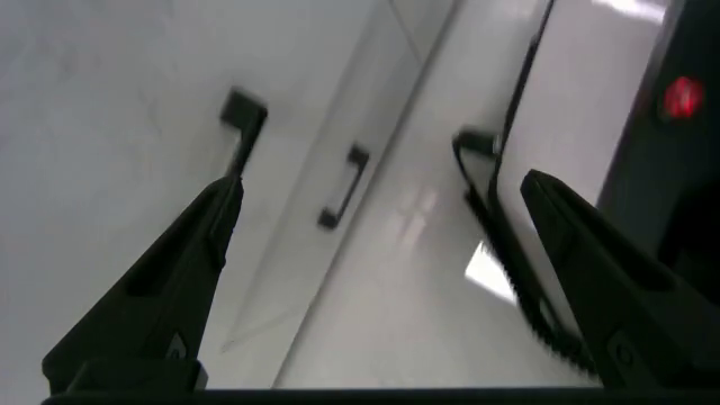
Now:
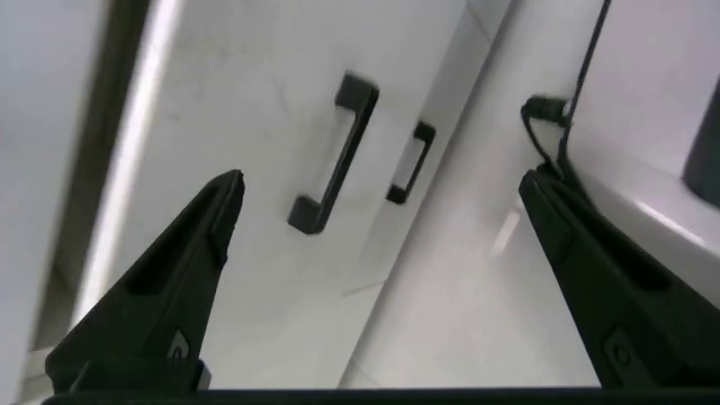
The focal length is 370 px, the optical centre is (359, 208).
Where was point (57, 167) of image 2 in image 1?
out of view
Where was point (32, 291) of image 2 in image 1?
out of view
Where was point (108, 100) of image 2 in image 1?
out of view
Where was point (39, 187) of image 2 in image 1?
out of view
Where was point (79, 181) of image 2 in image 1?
out of view
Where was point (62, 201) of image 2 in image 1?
out of view
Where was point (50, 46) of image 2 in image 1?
out of view
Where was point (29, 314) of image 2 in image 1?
out of view
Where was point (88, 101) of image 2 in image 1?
out of view
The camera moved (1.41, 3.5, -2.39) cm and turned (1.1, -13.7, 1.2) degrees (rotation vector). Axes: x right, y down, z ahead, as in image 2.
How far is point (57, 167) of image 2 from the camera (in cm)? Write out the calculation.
Same point in image 1: out of view, so can't triangulate
Estimated depth ~ 16.6 cm
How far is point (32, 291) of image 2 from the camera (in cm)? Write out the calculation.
Same point in image 1: out of view, so can't triangulate
Estimated depth ~ 17.9 cm
